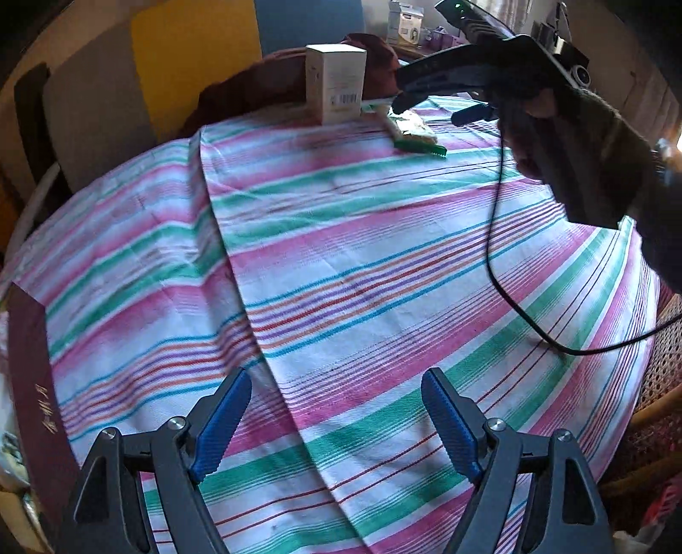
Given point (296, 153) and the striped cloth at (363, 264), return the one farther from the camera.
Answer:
Point (296, 153)
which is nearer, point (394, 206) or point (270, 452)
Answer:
Point (270, 452)
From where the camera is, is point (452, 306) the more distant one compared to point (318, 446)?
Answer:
Yes
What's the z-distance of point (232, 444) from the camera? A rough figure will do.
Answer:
Around 11 centimeters
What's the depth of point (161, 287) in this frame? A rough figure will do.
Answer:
Around 15 centimeters
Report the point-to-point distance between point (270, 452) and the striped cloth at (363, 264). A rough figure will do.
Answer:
Around 12 centimeters
